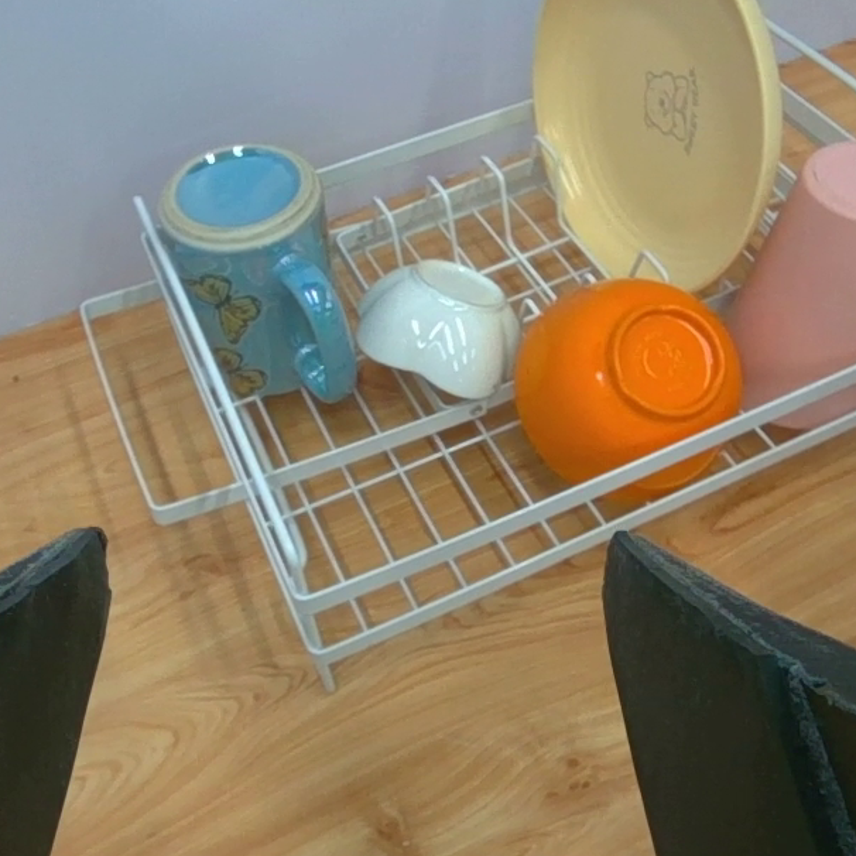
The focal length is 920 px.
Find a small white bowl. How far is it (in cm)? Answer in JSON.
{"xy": [437, 318], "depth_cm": 47.4}
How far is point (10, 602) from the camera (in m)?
0.109
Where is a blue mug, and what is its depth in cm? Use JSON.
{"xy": [242, 219], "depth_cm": 45.4}
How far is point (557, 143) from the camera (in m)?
0.566
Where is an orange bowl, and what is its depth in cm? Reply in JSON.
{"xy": [625, 356], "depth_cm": 43.2}
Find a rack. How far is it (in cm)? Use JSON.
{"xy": [411, 509], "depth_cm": 52.7}
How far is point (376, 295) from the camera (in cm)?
49.4
